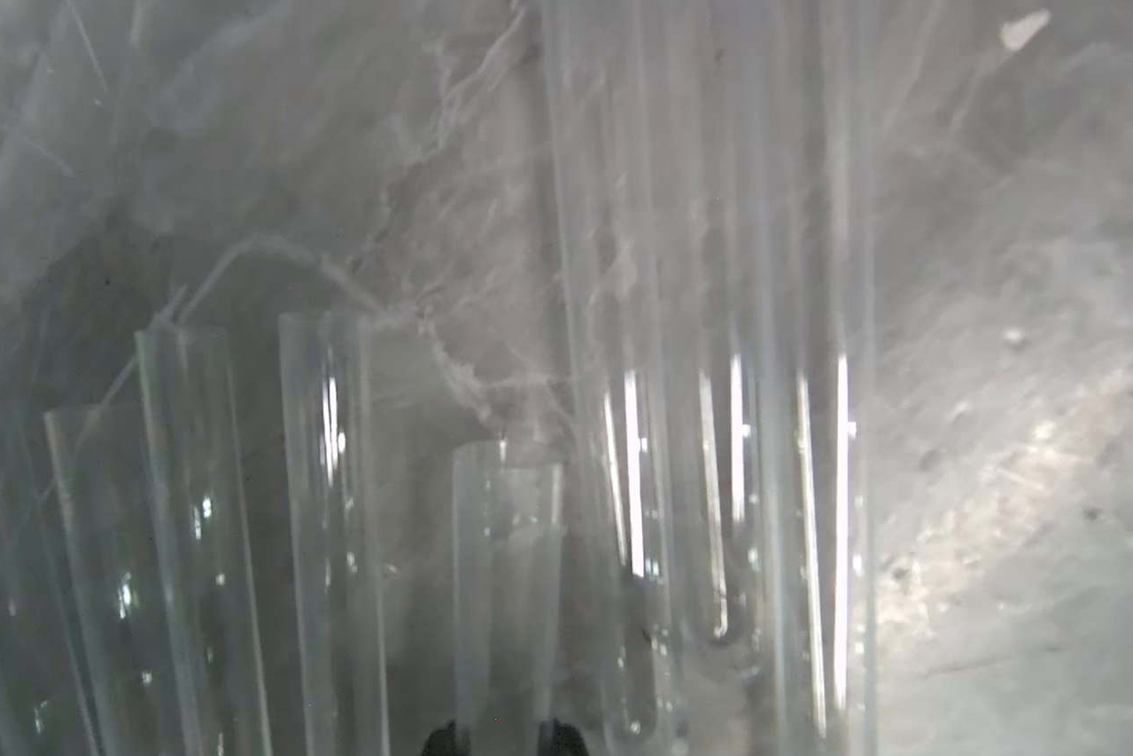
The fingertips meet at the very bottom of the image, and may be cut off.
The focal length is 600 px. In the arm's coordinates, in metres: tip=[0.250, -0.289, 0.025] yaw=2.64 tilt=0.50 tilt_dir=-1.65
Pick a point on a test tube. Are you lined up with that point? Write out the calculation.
Test tube: pixel (322, 341)
Where the gripper would land: (538, 717)
Offset right in the image: about -0.040 m
Offset up in the image: about 0.064 m
Image right, in the arm's axes = (cos(yaw), sin(yaw)) = (cos(2.64), sin(2.64)) = (-0.877, 0.481)
Image up, in the arm's axes = (-sin(yaw), cos(yaw)) = (-0.481, -0.877)
Move = offset right * image right + offset up * image up = -0.040 * (-0.877, 0.481) + 0.064 * (-0.481, -0.877) = (0.004, -0.075) m
Target = tip + move = (0.250, -0.289) + (0.004, -0.075) = (0.254, -0.364) m
Distance to move = sqrt(0.004^2 + (-0.075)^2) = 0.075 m
Lined up (within 0.02 m)? 0.075 >= 0.02, so no
